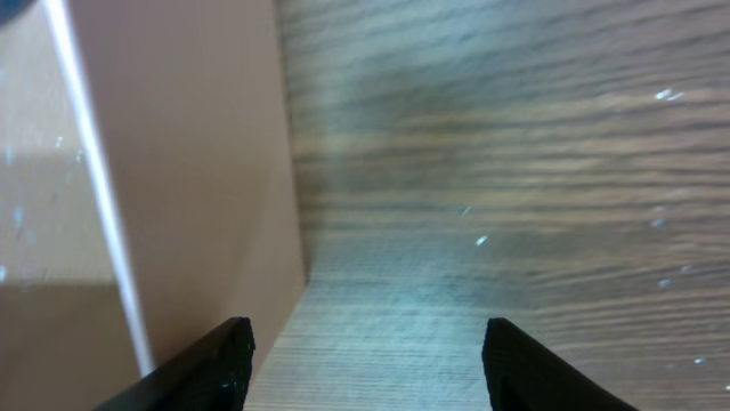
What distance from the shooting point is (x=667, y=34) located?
0.137 metres

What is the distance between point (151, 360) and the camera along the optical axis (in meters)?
0.079

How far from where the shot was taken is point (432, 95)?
152mm

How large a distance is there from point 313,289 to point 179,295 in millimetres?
100

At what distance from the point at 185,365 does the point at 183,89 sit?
65mm

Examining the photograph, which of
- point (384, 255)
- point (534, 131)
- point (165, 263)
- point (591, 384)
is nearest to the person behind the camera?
point (591, 384)

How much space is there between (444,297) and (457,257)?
2.1 cm

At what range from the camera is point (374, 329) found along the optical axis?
7.26 inches

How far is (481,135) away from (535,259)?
61 millimetres

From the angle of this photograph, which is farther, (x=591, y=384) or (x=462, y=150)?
(x=462, y=150)

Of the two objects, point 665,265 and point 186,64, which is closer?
point 186,64

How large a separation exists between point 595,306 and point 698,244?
0.157ft

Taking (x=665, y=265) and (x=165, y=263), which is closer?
(x=165, y=263)

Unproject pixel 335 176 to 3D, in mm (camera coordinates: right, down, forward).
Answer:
(-12, -12, 167)

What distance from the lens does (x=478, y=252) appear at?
167 mm

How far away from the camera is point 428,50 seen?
148 mm

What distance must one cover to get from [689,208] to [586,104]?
0.203ft

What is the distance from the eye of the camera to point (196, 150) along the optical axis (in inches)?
3.82

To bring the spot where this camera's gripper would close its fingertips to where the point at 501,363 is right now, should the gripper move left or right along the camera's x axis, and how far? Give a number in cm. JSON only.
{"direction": "right", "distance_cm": 3.1}

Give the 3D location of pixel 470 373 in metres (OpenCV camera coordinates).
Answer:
(0.054, 0.085, 0.184)

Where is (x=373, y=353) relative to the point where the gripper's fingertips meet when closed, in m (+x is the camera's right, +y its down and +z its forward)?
(0.006, 0.041, 0.093)

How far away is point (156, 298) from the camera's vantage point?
0.080 m

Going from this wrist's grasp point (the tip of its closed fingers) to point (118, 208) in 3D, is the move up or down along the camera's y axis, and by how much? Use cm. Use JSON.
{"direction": "up", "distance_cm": 3.4}

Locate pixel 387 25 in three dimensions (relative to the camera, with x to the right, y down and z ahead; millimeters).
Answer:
(10, -71, 148)

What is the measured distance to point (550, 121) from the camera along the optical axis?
0.490ft

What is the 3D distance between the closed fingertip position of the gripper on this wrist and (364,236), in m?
0.080

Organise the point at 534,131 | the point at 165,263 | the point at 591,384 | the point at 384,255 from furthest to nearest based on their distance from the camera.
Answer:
the point at 384,255 → the point at 534,131 → the point at 165,263 → the point at 591,384
